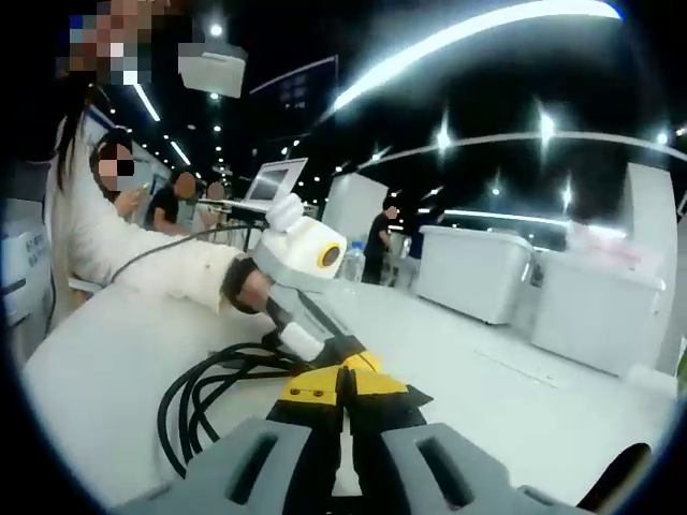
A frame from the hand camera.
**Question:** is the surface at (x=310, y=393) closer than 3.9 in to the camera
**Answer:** Yes.

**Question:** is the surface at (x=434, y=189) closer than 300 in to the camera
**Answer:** Yes.

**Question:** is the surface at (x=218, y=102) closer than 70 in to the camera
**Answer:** No.

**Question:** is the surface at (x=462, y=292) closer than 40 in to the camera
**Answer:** Yes.

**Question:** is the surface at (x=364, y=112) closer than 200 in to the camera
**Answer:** Yes.

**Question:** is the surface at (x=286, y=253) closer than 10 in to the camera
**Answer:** Yes.

